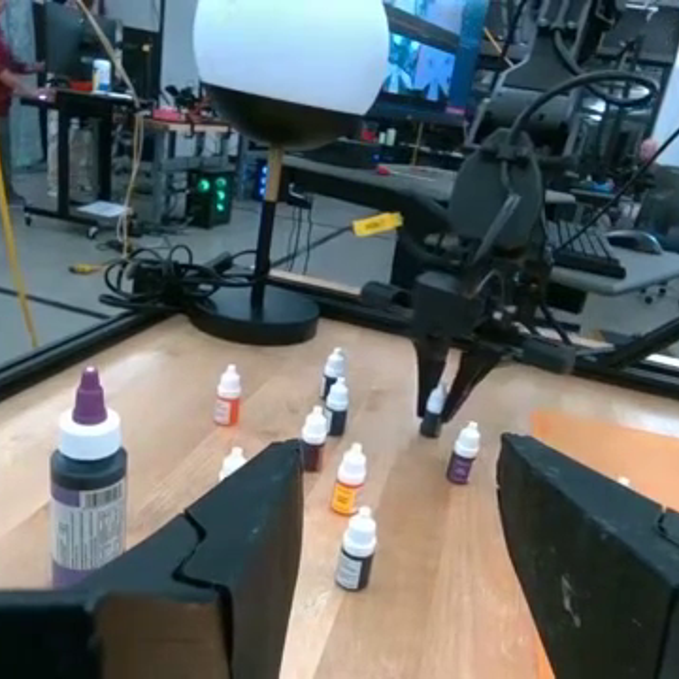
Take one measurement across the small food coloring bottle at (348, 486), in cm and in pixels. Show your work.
Physical size ≈ 4.7 cm
Endpoints: (342, 514), (358, 444)
Size in the image = √((358 − 342)² + (514 − 444)²) = 72 px
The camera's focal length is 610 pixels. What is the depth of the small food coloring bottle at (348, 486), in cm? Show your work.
Distance = focal length × physical size ÷ size in the image = 610 × 4.7 ÷ 72 = 39.8 cm
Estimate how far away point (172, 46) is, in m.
4.56
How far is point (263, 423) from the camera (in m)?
0.50
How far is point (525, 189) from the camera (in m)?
0.41
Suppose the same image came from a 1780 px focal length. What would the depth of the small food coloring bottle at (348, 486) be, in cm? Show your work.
Distance = focal length × physical size ÷ size in the image = 1780 × 4.7 ÷ 72 = 116.2 cm
